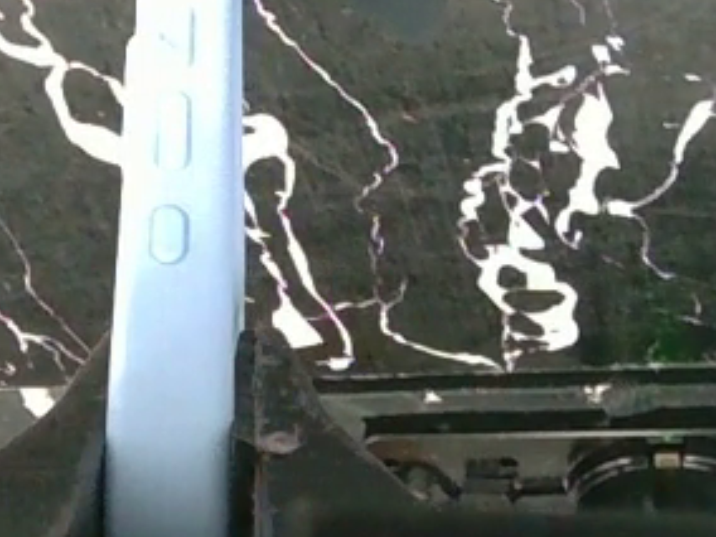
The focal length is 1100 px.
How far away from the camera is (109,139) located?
307mm

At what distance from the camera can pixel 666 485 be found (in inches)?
13.31

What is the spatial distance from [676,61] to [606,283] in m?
0.08

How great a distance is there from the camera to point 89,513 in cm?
8.5

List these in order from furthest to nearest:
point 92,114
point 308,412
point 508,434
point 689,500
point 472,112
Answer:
1. point 508,434
2. point 689,500
3. point 92,114
4. point 472,112
5. point 308,412

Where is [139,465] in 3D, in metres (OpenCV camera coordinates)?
(-0.019, 0.017, 0.095)

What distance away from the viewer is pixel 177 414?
10.1 centimetres

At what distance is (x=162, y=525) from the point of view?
0.09 metres

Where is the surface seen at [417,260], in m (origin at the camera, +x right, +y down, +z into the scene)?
(0.016, -0.002, 0.320)

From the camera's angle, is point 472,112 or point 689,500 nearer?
point 472,112

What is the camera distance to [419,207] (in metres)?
0.30

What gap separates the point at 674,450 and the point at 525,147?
0.385 feet

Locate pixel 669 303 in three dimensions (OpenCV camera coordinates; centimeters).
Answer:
(8.6, 1.0, 31.6)

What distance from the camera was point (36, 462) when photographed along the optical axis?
3.66 inches

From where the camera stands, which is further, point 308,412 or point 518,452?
point 518,452

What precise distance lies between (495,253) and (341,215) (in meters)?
0.04

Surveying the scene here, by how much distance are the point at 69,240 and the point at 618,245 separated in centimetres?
16.6

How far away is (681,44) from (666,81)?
11 millimetres

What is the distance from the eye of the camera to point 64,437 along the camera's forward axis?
0.324 feet

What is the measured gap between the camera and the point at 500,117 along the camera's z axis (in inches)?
11.00

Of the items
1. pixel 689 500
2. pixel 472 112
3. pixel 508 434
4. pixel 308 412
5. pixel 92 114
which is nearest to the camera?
pixel 308 412

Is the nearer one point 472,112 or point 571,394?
point 472,112

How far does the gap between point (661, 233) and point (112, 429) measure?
0.23m
